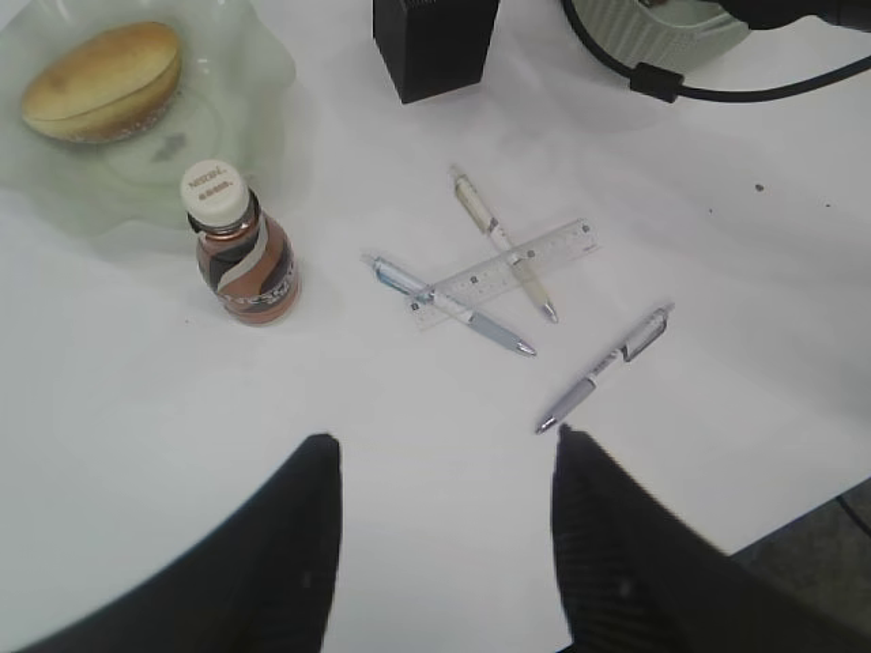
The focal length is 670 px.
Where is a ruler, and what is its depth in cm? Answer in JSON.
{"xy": [573, 241], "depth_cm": 52.9}
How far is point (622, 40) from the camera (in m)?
0.530
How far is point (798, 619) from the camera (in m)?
0.067
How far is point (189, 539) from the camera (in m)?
0.442
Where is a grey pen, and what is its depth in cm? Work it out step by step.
Position in the image: (391, 275)
Endpoints: (364, 260), (534, 355)
Apparent size = sqrt((534 - 364)^2 + (355 - 260)^2) = 195 px
Actual size: about 14.7 cm
Depth = focal length * actual size / apparent size = 670 * 14.7 / 195 = 50.5 cm
